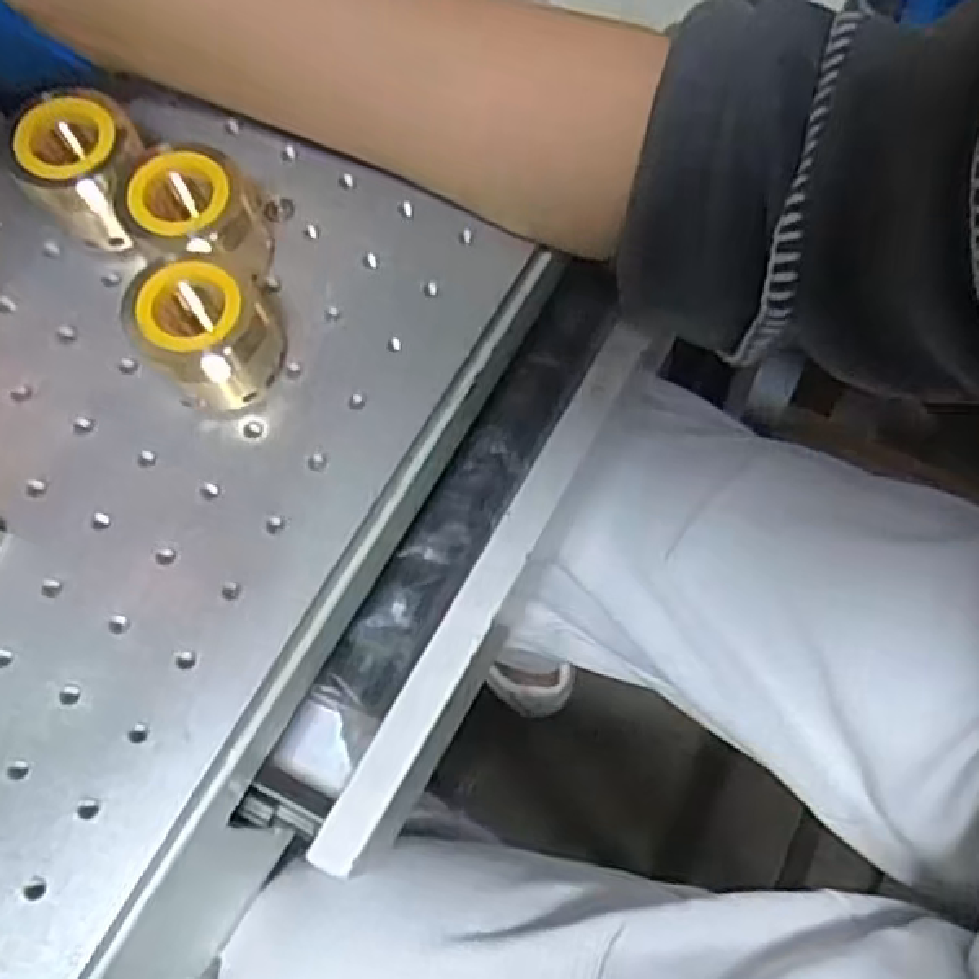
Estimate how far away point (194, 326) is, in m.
0.294
